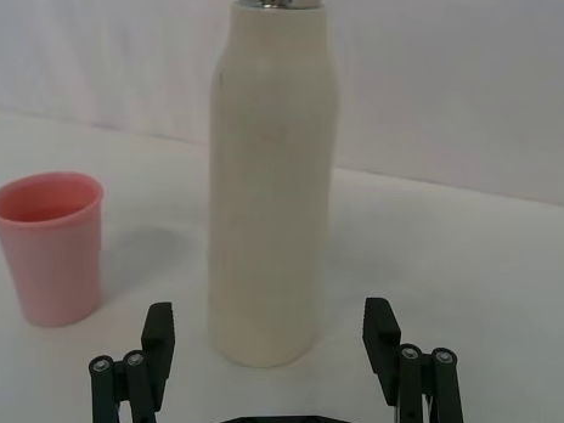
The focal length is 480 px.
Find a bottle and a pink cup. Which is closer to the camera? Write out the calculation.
Bottle: pixel (275, 101), depth ≈ 21.9 cm
Pink cup: pixel (58, 261), depth ≈ 28.4 cm
Comparison: 21.9 < 28.4
Closer to the camera: bottle
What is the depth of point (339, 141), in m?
0.531
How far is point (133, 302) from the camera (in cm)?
33.2
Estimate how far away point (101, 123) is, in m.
0.629
